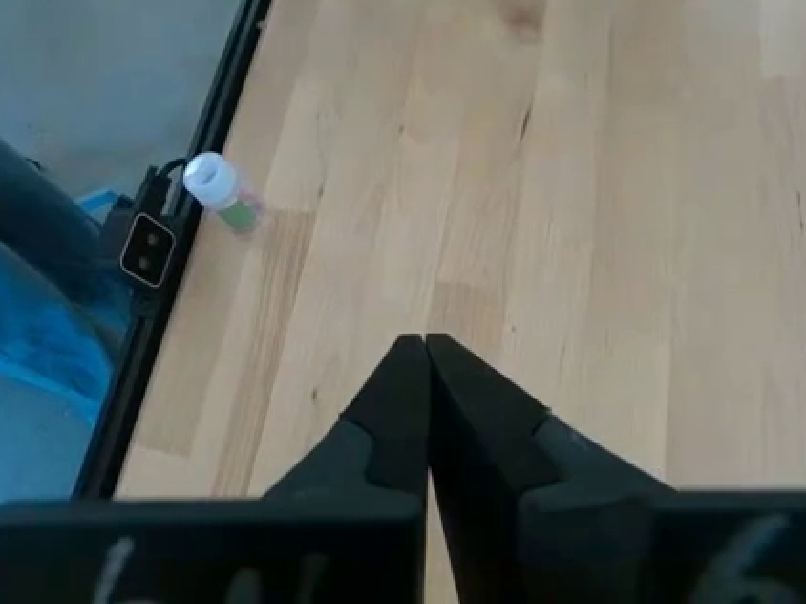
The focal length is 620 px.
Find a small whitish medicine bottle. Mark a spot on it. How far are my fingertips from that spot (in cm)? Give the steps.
Where the fingertips would meet: pixel (427, 358), depth ≈ 10.9 cm
Small whitish medicine bottle: pixel (211, 176), depth ≈ 41.8 cm
Ahead = object depth - fingertip depth = 41.8 - 10.9 = 30.9 cm
Right of the fingertips ≈ -11.7 cm
Down from the fingertips ≈ -7.1 cm
Distance = √(ahead² + right² + down²) = √(30.9² + (-11.7)² + (-7.1)²) = 33.8 cm
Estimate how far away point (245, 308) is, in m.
0.44
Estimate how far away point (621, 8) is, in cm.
44.7
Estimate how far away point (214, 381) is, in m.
0.42
